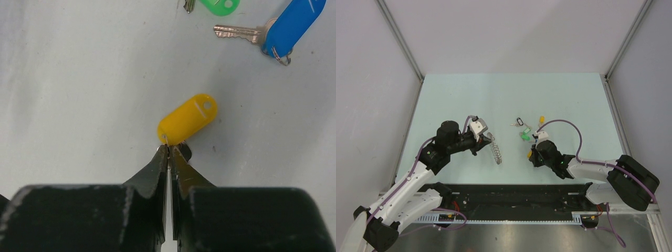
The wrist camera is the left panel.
Input: Please work out how wide the yellow plastic key tag at pixel x=187, y=119 is. Use millimeters.
Output: 22 millimeters, roughly.
Input: Estimate how far from the lens the blue-tagged key at pixel x=294, y=23 is. Use millimeters.
Output: That's 120 millimeters.
Input: How long is the yellow plastic key tag at pixel x=187, y=119 please, in millimeters?
Output: About 49 millimeters.
